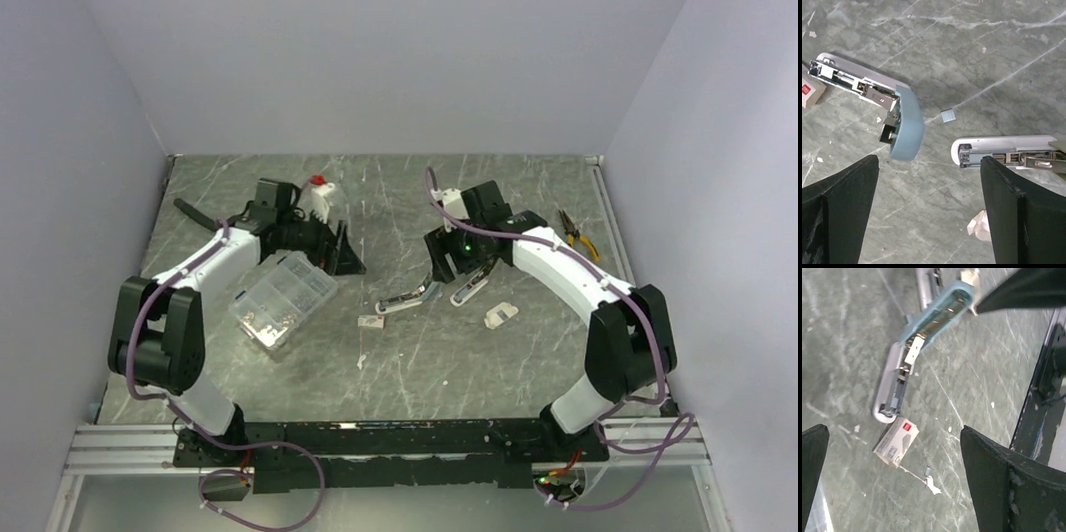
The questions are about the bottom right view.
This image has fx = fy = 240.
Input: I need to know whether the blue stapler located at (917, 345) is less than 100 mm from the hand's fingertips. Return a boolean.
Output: False
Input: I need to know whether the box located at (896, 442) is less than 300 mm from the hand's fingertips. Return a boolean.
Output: True
